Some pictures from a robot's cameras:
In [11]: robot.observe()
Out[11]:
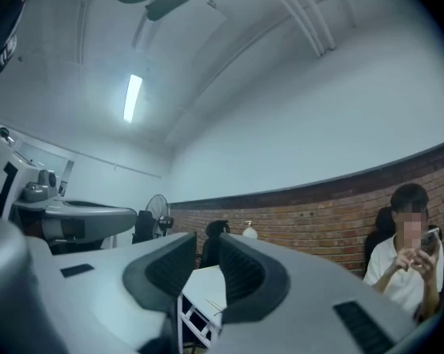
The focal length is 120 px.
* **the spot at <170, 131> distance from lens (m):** 2.9
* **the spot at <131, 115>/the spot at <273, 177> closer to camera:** spot at <273, 177>
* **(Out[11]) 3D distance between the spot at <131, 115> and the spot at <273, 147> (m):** 2.6
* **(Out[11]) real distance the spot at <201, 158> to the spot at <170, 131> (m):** 1.5
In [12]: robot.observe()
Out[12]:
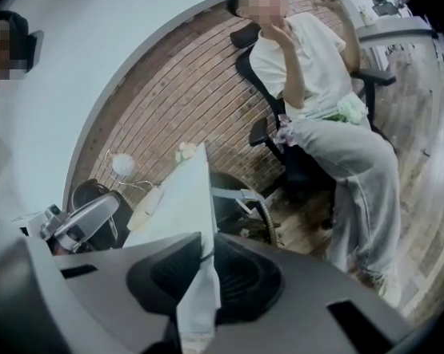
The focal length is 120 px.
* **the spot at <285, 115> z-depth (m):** 0.6
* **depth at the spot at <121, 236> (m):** 0.5
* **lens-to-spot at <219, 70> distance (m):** 0.6
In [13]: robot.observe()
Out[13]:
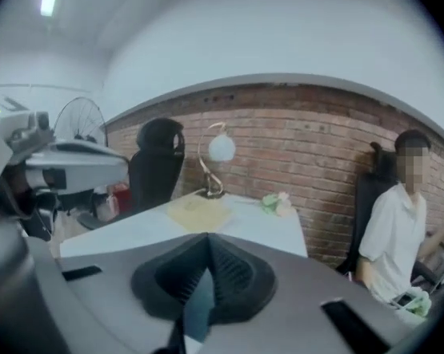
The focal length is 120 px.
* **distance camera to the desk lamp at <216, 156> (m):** 0.6
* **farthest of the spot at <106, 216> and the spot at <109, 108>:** spot at <106, 216>
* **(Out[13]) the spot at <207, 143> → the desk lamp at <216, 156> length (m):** 0.3
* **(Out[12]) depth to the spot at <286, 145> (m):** 0.6
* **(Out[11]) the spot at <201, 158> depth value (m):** 2.1
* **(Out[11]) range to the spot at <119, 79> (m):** 1.4
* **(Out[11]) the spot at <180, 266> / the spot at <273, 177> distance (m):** 1.1
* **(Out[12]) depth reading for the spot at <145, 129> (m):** 0.7
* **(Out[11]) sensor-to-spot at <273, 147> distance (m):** 1.1
